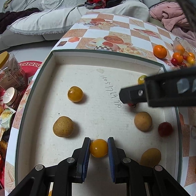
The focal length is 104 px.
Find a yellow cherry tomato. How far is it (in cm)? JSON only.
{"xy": [99, 148], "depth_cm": 10.8}
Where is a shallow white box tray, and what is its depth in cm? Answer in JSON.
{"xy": [98, 54], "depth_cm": 15.6}
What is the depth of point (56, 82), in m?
0.16
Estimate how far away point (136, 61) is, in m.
0.16
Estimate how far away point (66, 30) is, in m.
0.66
